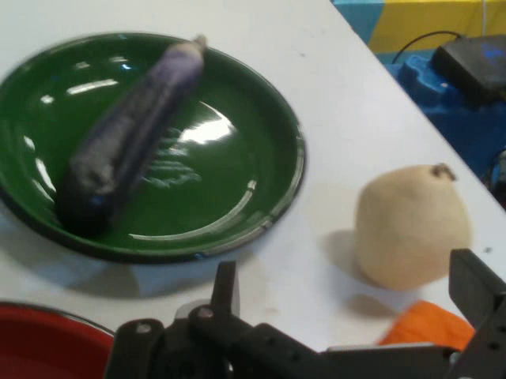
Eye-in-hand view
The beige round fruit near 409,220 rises nine centimetres from the work surface.
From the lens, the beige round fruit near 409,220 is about twenty-eight centimetres away.
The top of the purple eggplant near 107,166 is four centimetres above the work surface.
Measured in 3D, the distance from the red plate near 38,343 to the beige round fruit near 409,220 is twenty-two centimetres.
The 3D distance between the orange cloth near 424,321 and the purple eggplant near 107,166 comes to twenty-one centimetres.
